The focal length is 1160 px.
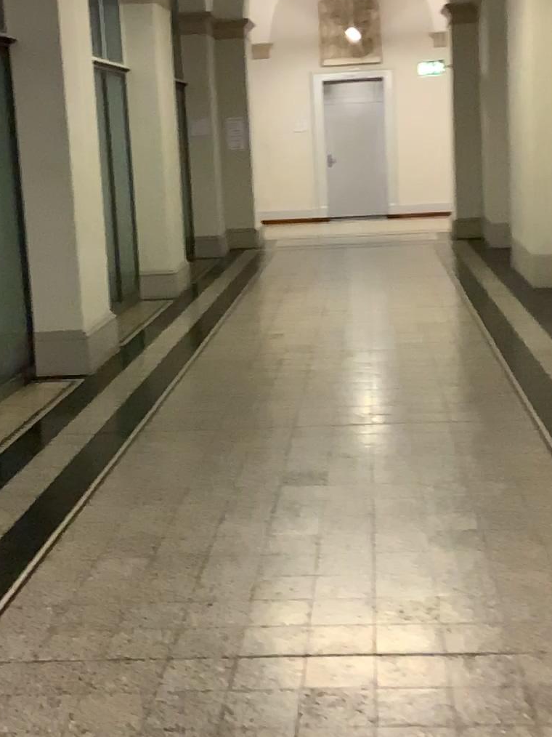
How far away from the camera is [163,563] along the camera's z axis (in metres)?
4.16

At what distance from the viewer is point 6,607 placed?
12.7 feet

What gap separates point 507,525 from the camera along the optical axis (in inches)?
170

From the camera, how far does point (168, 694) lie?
3219 millimetres

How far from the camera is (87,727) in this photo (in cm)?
307

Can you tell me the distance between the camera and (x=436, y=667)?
3277 millimetres

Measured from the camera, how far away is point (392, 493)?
15.7 ft

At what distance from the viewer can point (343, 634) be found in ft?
11.5
